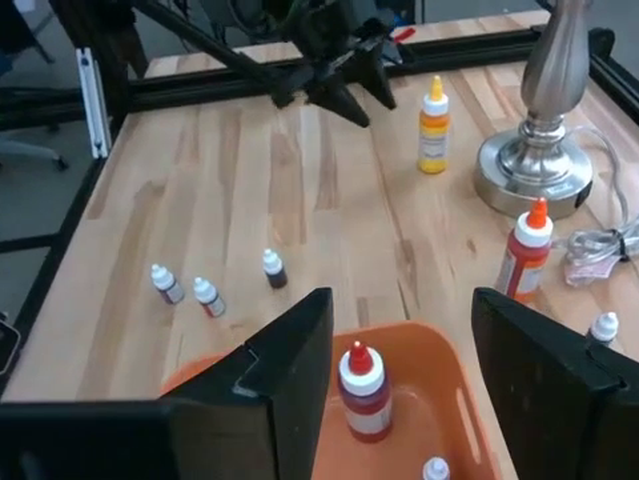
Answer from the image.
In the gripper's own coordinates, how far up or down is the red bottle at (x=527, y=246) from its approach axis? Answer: Down 3 in.
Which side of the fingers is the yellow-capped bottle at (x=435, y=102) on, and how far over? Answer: Right 2 in.
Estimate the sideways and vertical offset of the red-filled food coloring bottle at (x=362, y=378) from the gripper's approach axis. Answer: Left 1 in / down 5 in.
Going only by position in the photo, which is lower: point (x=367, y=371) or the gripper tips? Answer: Point (x=367, y=371).
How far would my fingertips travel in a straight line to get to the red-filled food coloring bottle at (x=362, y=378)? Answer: Roughly 7 in.
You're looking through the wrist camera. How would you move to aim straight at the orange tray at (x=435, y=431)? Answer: Right 2 in / down 8 in.
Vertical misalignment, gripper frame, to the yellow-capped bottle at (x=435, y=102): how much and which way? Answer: Up 1 in.
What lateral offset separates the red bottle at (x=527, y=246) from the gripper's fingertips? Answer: Right 4 in.
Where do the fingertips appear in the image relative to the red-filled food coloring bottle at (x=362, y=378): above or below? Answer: Above.
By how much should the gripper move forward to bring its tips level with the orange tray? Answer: Roughly 6 in.
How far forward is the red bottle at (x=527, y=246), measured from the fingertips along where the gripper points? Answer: Roughly 9 in.
